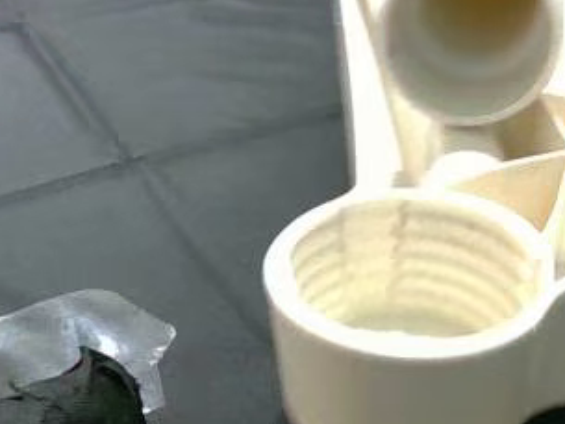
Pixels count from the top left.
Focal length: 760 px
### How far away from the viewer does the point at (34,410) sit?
About 8.2 cm.

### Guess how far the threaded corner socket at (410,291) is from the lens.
Depth: 18.2 cm.

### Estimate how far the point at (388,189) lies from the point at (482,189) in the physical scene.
I'd say 2.3 cm.

